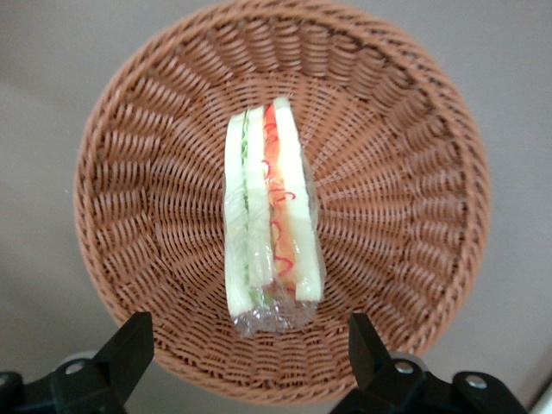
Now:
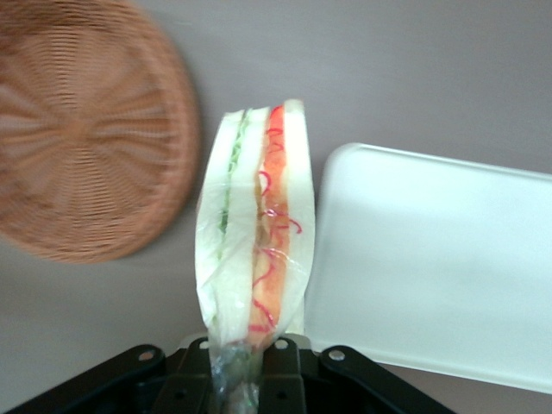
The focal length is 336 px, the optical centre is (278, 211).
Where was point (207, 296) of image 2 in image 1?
moved
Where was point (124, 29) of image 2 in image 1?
[415, 118]
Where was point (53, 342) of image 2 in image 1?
out of view
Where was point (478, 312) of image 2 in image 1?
out of view
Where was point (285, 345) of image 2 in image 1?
on the gripper
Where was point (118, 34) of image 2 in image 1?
[388, 113]
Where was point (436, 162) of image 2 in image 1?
out of view
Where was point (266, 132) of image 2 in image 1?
moved
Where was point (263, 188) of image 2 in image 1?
moved
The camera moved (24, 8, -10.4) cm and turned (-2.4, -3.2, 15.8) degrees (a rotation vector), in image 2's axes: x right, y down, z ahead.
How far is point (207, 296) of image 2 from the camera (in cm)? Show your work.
In image 1: it moved, so can't triangulate
Depth ≈ 11.9 cm
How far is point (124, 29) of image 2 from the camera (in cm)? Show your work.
In image 1: (415, 118)
Lens distortion: small
Corrected for the turn = (415, 118) rotated by (2.4, 3.2, -15.8) degrees = (405, 63)
Disparity in x = 405 − 124 = 281 px
Pixels from centre = 405 − 278 = 127 px
Depth = (focal length × move right − pixels from centre × move ahead) ÷ disparity = (336 × 24 − 127 × (-10.4)) ÷ 281 = (8064 − (-1320.8)) ÷ 281 = 9384.8 ÷ 281 = 33.4 cm
